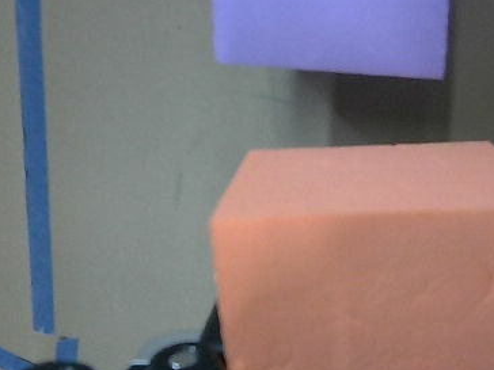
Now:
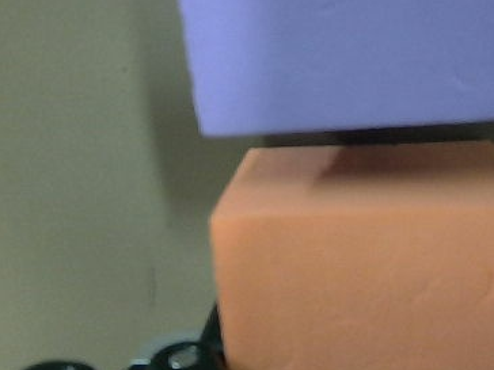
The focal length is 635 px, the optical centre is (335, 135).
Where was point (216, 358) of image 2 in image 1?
on the gripper
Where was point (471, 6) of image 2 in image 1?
[383, 2]
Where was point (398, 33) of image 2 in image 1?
[337, 13]
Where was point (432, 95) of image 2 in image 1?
[355, 54]
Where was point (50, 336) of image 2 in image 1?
[101, 216]
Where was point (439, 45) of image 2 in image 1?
[361, 24]
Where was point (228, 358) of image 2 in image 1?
on the gripper
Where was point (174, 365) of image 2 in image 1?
on the gripper
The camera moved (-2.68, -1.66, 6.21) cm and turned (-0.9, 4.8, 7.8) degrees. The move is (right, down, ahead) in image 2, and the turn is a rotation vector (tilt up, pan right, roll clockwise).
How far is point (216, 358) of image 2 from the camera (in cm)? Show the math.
In image 1: it moves with the camera, so can't triangulate
Depth ≈ 10.8 cm
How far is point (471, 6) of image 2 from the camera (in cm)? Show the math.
In image 1: (383, 2)
Lens distortion: small
With the camera's turn undone = (383, 2) rotated by (0.9, -4.8, -7.8) degrees = (311, -10)
Parallax in x = 311 - 471 = -160 px
Pixels from centre = 311 - 335 = -24 px
Depth = (focal length * move right - pixels from centre * move ahead) / parallax = (635 * (-2.68) - (-24) * 6.21) / (-160) = (-1701.8 - (-149.04)) / (-160) = -1552.76 / (-160) = 9.7 cm
